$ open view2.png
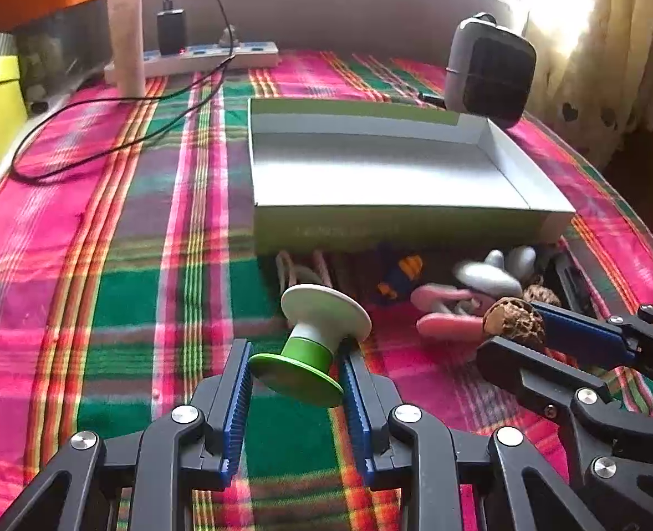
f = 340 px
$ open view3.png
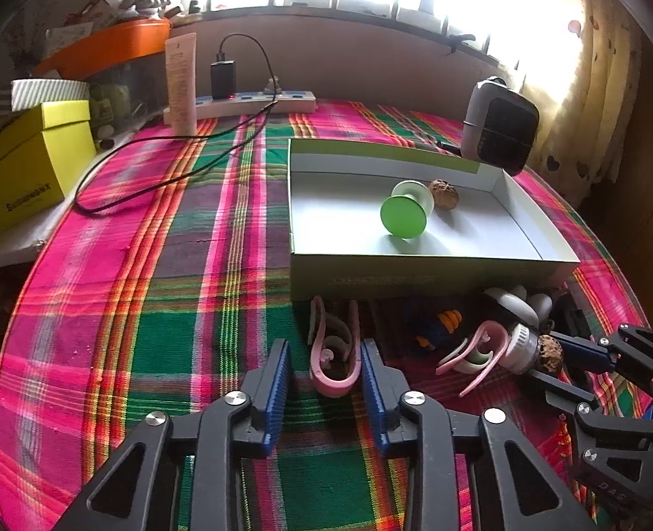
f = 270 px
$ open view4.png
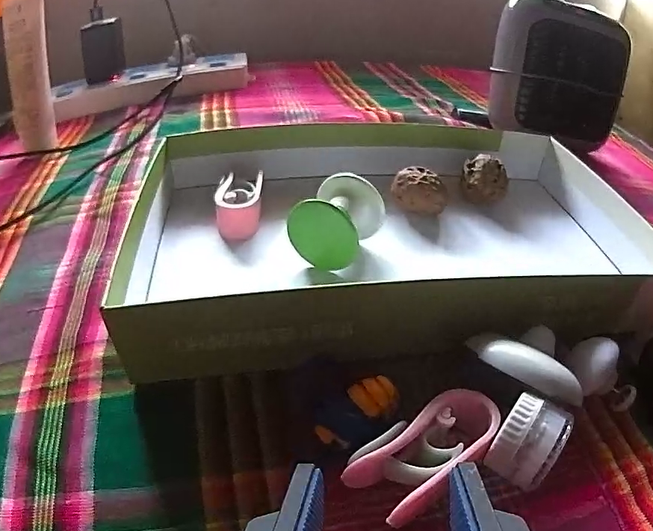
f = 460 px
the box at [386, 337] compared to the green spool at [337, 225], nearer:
box
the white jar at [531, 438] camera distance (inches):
4.5
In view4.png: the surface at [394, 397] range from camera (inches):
5.2
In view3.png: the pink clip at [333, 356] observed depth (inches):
4.7
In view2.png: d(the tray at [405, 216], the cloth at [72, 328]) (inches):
7.4
